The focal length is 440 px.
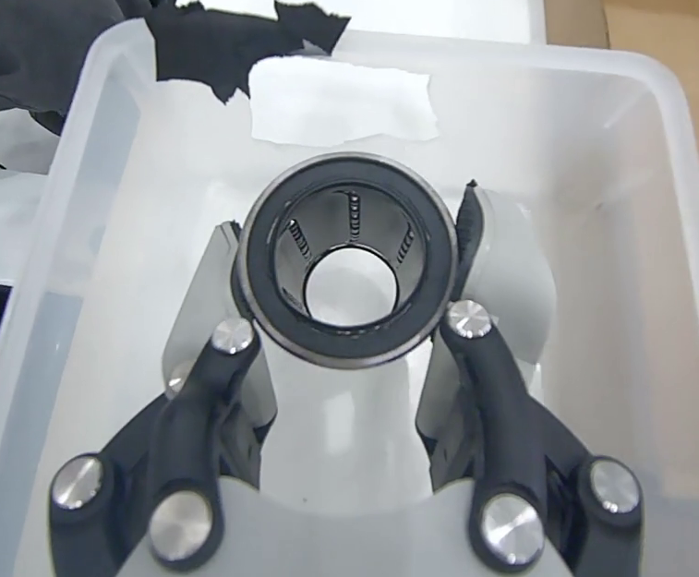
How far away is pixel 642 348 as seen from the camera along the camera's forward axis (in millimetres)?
143

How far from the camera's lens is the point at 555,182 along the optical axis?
203 millimetres

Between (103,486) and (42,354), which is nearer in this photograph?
(103,486)

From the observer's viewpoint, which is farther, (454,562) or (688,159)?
(688,159)

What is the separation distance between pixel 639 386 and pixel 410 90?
130 millimetres

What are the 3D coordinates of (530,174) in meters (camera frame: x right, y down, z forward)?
(0.088, -0.055, 0.206)

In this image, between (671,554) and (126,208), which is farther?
(126,208)

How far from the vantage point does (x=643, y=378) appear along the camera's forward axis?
0.143 metres

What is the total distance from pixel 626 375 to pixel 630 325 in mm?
17

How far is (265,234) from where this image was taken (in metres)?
0.106

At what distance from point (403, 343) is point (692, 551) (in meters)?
0.102

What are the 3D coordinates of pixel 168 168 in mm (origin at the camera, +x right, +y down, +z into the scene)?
(-97, -64, 231)

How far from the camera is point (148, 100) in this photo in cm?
16.6

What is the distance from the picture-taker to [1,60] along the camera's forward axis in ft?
1.288

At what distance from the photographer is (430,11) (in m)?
0.258

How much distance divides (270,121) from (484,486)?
161 mm

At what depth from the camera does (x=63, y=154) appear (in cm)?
13.0

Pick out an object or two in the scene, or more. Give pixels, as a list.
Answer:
- black ring-shaped bearing (348, 271)
- clear plastic bin (676, 271)
